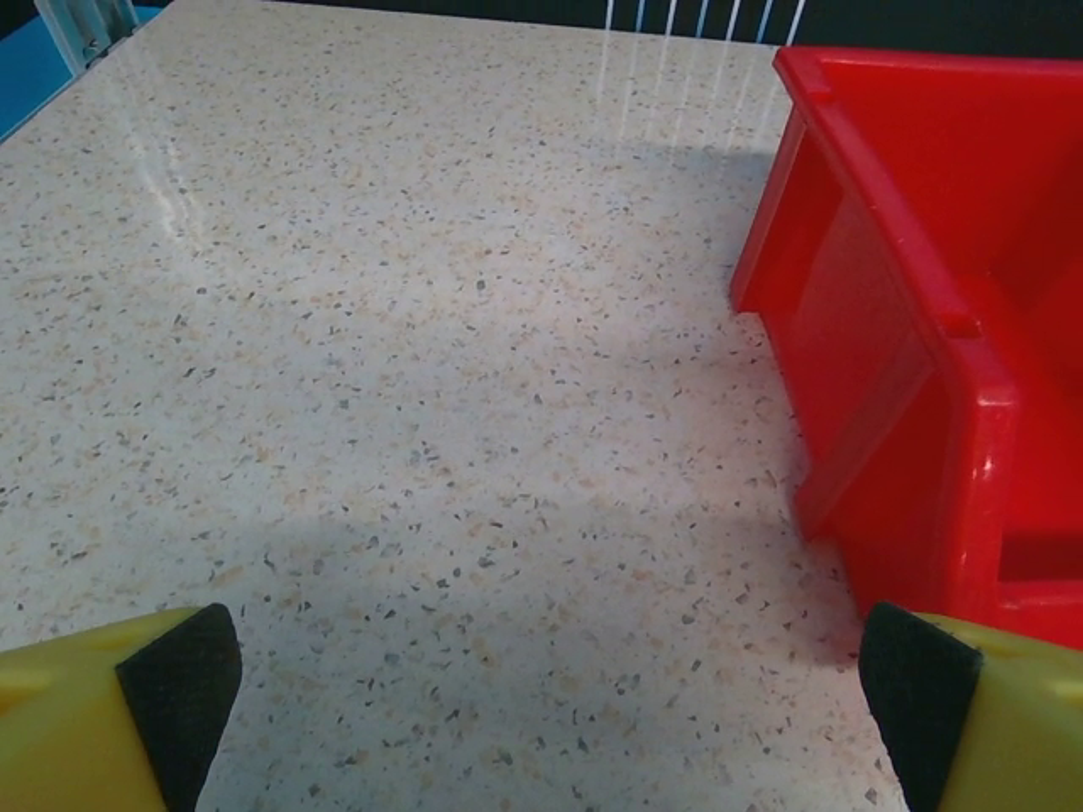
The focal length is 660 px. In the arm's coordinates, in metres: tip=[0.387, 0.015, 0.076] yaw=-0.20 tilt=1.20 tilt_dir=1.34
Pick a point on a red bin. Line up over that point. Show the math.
Red bin: at (914, 339)
Where the gripper would land: (529, 762)
Offset right in the picture ≈ 0.074 m
Offset up in the picture ≈ 0.064 m
Picture right, in the arm's axes = (cos(yaw), sin(yaw)) = (cos(-0.20), sin(-0.20)) = (0.980, -0.199)
Picture up, in the arm's axes = (-sin(yaw), cos(yaw)) = (0.199, 0.980)
Move = offset right × picture right + offset up × picture up = 0.074 × (0.980, -0.199) + 0.064 × (0.199, 0.980) = (0.085, 0.048) m
Target = tip + move = (0.387, 0.015) + (0.085, 0.048) = (0.472, 0.063) m
Distance to move = √(0.085² + 0.048²) = 0.098 m
Lined up before the move (within 0.02 m)? 0.098 ≥ 0.02, so no
